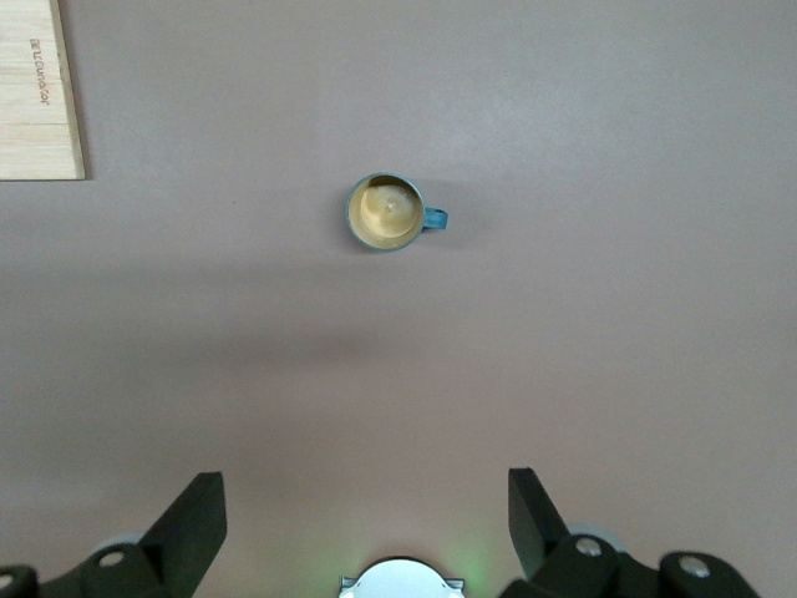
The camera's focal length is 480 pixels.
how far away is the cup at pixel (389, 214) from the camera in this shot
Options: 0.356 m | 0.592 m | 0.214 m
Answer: 0.592 m
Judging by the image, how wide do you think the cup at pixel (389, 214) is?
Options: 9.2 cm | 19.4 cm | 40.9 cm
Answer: 9.2 cm
